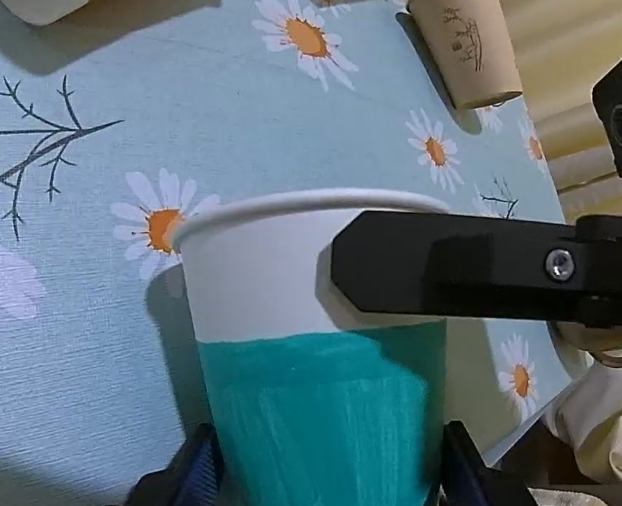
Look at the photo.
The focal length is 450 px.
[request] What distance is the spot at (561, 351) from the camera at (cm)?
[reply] 32.7
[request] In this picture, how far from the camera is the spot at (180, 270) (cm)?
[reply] 13.5
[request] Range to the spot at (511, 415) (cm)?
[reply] 24.4
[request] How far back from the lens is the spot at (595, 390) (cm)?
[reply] 74.8
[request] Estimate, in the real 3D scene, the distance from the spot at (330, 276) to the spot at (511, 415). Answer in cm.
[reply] 21.9
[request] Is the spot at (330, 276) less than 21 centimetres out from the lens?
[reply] yes
